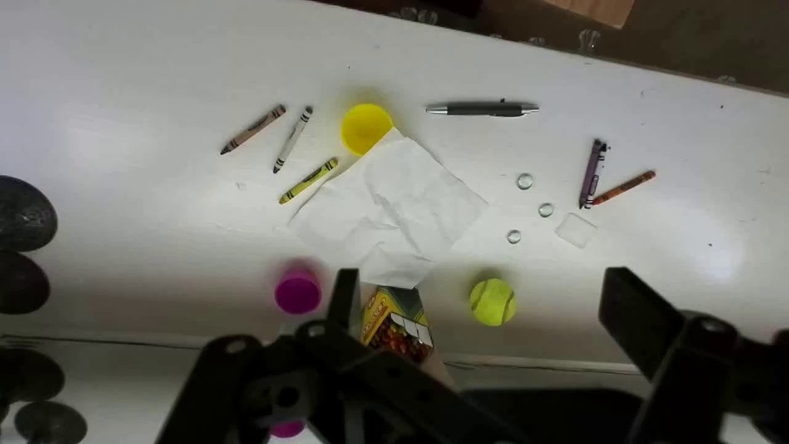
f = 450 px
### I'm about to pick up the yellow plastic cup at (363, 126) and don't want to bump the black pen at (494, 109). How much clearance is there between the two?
About 0.048 metres.

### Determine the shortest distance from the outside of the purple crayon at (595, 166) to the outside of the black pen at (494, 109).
About 0.092 metres.

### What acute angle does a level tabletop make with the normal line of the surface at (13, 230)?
About 90°.

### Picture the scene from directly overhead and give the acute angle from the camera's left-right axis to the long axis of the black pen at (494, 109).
About 1°.

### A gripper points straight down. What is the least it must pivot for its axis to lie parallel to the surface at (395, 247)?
About 79°.

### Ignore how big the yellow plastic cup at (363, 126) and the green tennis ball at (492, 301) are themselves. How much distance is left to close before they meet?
About 0.248 metres.

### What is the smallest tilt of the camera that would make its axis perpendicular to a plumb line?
About 64°.

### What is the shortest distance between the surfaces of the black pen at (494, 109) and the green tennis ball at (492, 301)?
About 0.224 metres.

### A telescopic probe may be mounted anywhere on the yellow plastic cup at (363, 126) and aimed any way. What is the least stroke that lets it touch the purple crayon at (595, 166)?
About 0.264 metres.

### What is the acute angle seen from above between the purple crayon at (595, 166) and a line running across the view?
About 86°.

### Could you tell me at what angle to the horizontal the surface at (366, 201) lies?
About 12°.

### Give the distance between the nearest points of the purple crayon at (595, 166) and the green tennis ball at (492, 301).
About 0.143 metres.

